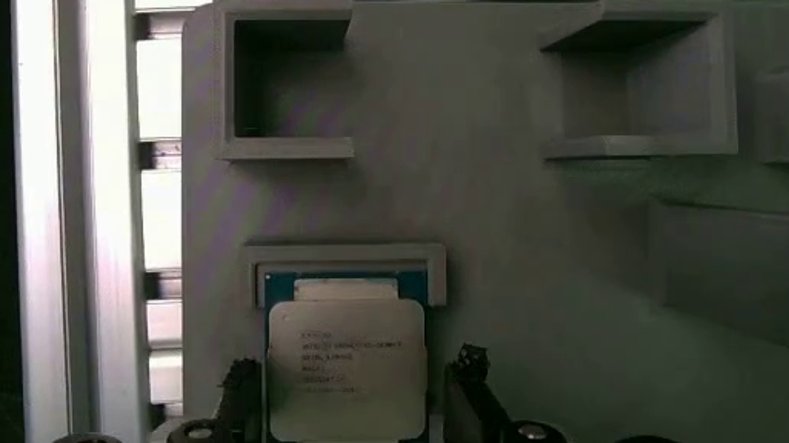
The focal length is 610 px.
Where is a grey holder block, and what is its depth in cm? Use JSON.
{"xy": [648, 66], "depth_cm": 17.3}
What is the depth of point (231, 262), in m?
0.181
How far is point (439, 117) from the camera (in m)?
0.185
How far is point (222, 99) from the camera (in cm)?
14.2
